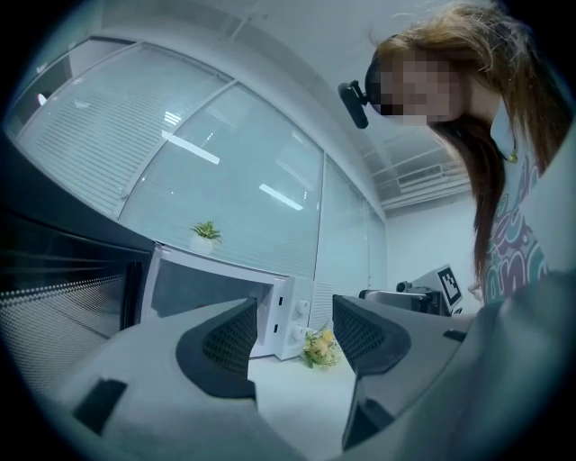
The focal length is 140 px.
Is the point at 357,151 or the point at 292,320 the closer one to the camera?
the point at 292,320

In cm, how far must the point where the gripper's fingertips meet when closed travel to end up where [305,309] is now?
28.6

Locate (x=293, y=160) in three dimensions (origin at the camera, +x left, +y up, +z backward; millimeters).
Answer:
(-11, 536, -970)

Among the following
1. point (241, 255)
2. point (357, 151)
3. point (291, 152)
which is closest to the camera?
point (241, 255)

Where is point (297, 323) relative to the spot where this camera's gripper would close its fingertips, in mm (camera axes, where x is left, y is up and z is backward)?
(-6, -204, -222)

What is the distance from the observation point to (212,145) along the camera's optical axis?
22.91 inches

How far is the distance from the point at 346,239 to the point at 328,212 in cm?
34.9

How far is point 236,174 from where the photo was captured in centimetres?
65.2

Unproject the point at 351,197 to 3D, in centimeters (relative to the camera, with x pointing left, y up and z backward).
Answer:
(-71.7, 40.2, -155.0)

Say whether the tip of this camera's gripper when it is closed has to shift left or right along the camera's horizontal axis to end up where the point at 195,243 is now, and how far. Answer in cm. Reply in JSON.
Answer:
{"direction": "left", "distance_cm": 24.1}

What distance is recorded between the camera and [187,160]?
0.494 meters

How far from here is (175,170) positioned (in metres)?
0.457

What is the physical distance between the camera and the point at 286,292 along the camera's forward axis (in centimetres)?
35.7

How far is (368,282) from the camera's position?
1.531 meters

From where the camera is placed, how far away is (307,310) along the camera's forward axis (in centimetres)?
35.5

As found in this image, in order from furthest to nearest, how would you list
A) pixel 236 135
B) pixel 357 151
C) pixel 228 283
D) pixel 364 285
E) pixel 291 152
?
pixel 357 151 > pixel 364 285 > pixel 291 152 > pixel 236 135 > pixel 228 283

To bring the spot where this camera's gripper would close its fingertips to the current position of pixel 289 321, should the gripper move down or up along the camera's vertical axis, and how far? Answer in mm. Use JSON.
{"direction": "down", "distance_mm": 190}

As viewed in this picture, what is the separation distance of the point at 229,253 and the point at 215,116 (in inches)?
31.46

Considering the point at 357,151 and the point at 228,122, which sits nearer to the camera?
the point at 228,122

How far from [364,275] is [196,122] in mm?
2023

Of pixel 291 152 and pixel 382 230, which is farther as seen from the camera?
pixel 382 230

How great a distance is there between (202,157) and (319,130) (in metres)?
1.389

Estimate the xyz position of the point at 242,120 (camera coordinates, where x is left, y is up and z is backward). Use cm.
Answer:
(32.9, 73.1, -72.1)

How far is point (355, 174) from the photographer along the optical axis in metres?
1.789

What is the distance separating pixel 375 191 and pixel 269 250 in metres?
2.674

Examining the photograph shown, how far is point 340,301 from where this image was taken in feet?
0.281

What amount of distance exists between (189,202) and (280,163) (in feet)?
2.044
